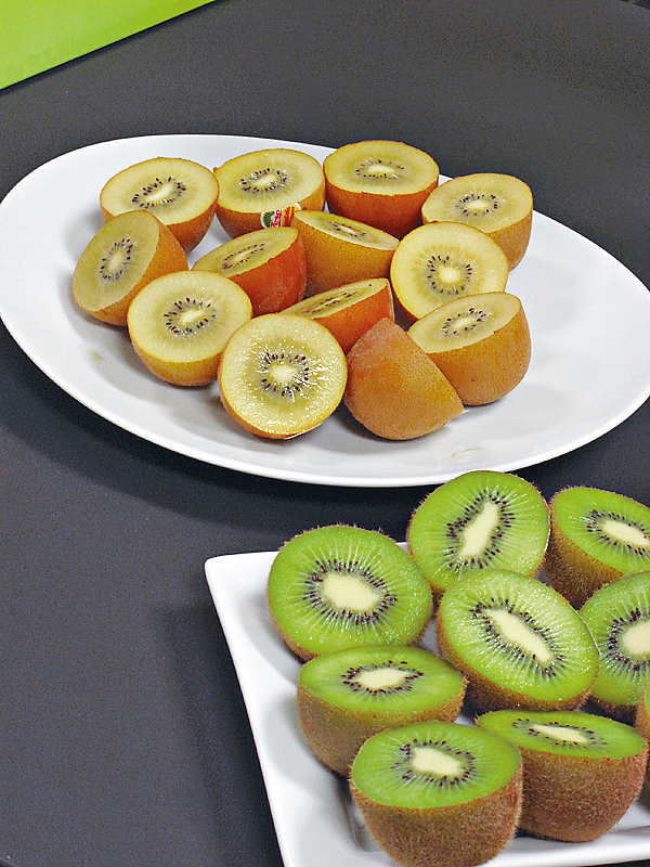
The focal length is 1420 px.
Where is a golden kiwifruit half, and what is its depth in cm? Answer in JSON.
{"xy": [282, 375], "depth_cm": 57.2}
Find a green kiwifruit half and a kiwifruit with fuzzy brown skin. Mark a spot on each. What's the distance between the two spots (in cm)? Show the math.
Green kiwifruit half: at (346, 591), depth ≈ 46.7 cm
Kiwifruit with fuzzy brown skin: at (371, 696), depth ≈ 41.5 cm
Offset across the image ≈ 2.6 cm
Depth offset = 46.7 - 41.5 = 5.2 cm
Distance = sqrt(offset across the image^2 + depth offset^2) = sqrt(2.6^2 + 5.2^2) = 5.8 cm
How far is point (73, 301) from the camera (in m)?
0.632
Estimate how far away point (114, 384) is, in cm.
57.8
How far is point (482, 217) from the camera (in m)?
0.702
